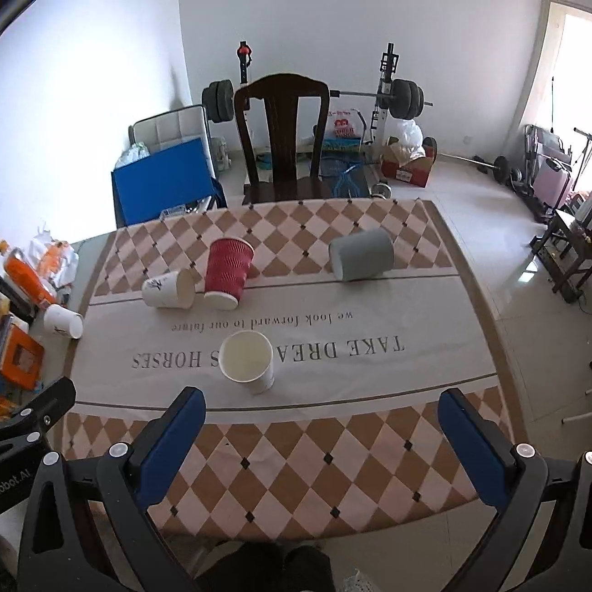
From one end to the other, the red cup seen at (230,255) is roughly 0.128 m.
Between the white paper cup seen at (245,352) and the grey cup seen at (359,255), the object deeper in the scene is the grey cup.
